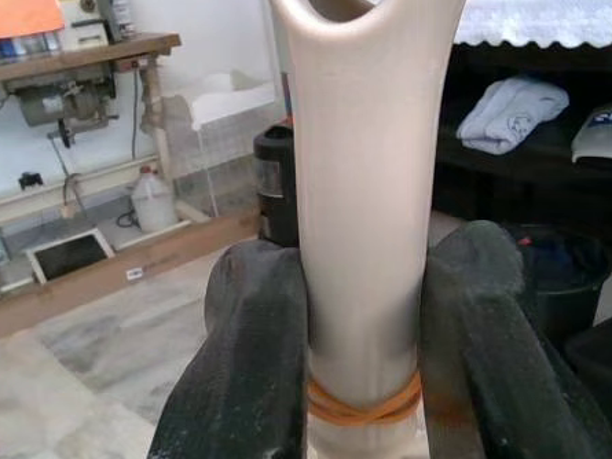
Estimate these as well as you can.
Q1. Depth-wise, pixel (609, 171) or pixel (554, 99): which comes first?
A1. pixel (609, 171)

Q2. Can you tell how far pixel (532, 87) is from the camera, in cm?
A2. 121.9 centimeters

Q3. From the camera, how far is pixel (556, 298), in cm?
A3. 98.2 centimeters

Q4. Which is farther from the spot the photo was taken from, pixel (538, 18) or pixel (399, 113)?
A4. pixel (538, 18)

